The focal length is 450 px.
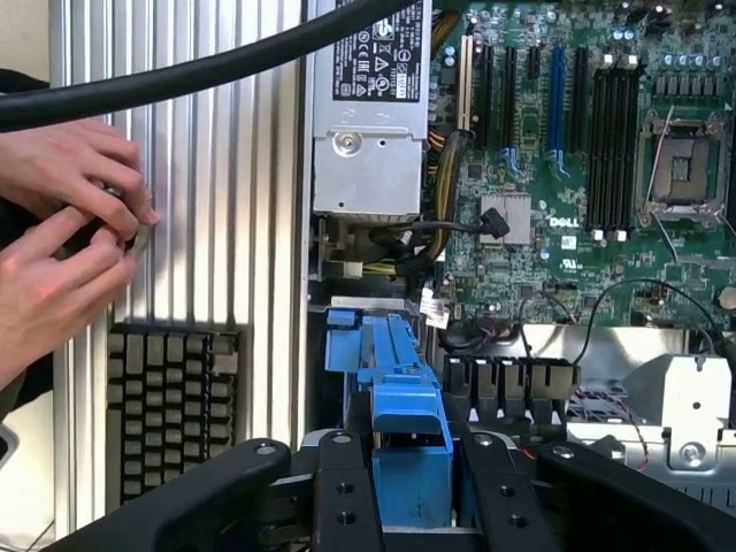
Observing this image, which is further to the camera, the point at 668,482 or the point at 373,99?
the point at 668,482

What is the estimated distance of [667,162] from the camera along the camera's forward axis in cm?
40.0

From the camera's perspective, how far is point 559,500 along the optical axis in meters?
0.100

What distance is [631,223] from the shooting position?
1.337ft

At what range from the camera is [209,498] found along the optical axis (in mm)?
85

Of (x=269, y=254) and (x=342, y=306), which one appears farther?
(x=269, y=254)

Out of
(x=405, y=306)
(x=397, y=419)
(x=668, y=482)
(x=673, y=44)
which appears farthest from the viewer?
(x=673, y=44)

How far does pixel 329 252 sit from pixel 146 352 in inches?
8.85

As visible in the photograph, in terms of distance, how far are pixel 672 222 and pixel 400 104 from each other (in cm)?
30.1

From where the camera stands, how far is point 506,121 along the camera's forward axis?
39.4 centimetres

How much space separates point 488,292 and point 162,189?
32.7cm

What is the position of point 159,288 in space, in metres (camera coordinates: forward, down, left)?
(0.446, 0.007, 0.206)

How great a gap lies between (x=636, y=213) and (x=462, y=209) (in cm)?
15.7

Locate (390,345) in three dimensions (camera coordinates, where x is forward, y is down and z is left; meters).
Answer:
(0.181, 0.026, -0.009)

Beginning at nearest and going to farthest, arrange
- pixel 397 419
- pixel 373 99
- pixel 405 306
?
pixel 397 419, pixel 373 99, pixel 405 306

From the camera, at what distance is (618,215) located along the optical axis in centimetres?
40.4

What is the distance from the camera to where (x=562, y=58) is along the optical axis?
39.0cm

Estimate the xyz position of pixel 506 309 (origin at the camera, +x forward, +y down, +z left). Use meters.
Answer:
(0.416, 0.027, -0.128)

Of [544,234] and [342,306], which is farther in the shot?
[544,234]

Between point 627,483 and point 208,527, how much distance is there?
8.3 centimetres

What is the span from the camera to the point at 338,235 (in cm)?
31.0

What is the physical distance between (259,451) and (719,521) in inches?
3.50

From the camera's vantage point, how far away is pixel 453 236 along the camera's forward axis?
0.413 m
